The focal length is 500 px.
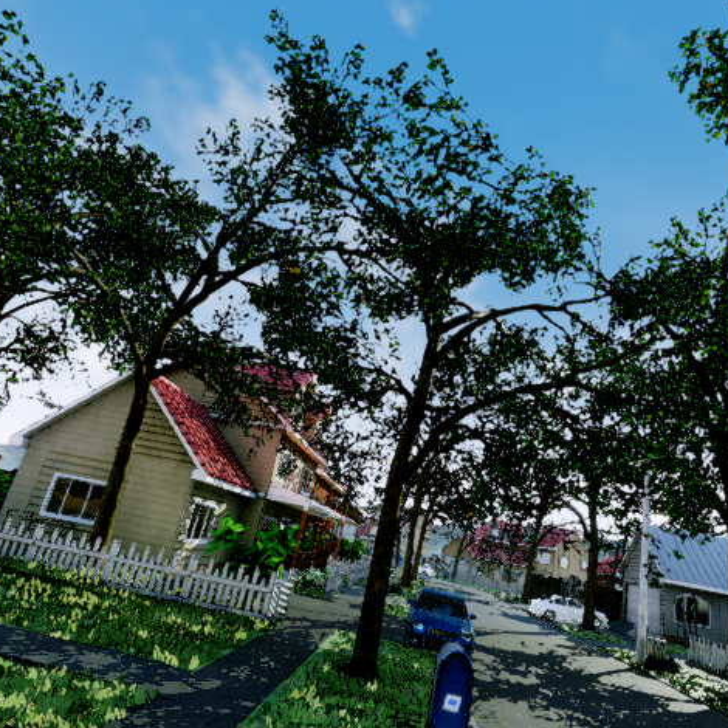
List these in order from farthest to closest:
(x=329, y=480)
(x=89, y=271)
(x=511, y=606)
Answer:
(x=329, y=480) > (x=511, y=606) > (x=89, y=271)

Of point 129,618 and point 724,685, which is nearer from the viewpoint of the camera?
point 129,618

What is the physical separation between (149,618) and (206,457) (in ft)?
26.5

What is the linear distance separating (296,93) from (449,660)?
11.1 metres

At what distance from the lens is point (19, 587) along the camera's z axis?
9.99 metres

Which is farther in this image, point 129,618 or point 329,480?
point 329,480

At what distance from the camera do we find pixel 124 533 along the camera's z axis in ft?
53.1

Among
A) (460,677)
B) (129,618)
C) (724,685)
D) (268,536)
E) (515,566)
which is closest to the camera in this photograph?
(460,677)

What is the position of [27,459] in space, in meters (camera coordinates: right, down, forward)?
(-11.29, 3.29, 17.48)

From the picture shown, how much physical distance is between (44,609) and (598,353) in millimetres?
21951

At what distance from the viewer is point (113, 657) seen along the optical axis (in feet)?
23.8

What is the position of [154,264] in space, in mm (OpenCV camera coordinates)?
(-6297, -2969, 15816)

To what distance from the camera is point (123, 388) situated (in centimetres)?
1812

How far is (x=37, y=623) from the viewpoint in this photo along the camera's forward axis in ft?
26.0

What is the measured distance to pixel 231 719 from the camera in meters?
5.86

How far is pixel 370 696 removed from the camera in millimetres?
7598

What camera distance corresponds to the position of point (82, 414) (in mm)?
17907

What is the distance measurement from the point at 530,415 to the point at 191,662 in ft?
49.7

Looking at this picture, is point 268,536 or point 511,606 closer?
point 268,536

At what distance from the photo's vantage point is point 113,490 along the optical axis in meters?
13.9

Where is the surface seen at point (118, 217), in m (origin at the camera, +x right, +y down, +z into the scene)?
(-6.81, -4.04, 14.75)

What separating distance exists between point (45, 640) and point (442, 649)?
19.3 ft

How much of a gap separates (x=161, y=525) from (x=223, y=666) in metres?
9.32
